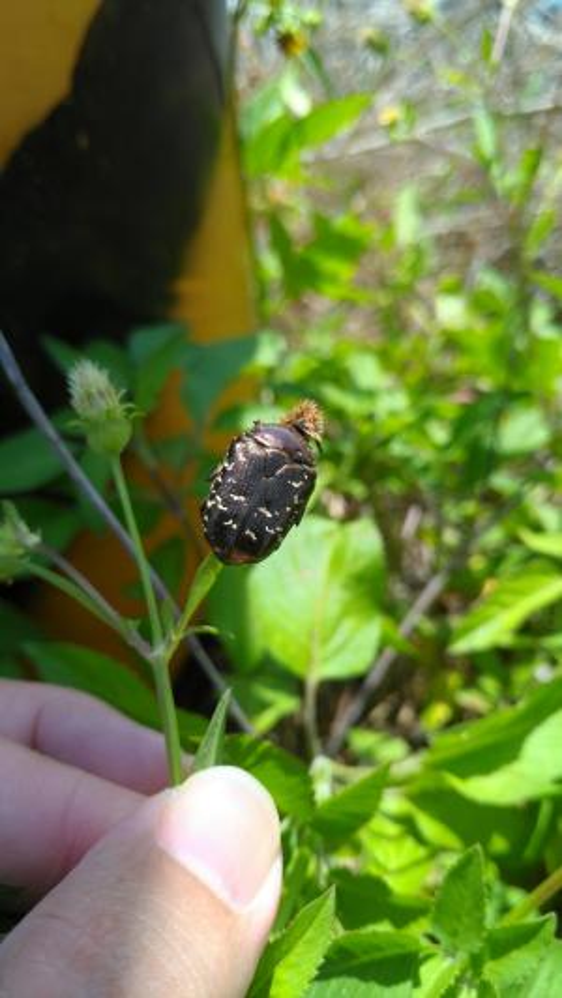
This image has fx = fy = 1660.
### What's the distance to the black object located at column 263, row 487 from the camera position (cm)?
14.4 cm.

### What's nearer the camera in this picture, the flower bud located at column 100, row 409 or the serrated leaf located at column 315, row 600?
The flower bud.

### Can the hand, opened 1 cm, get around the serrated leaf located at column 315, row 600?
No.

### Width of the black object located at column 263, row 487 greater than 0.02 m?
No.

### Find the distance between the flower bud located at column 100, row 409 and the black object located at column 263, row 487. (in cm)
2.3 cm.

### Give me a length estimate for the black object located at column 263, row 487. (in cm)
1.6 cm.

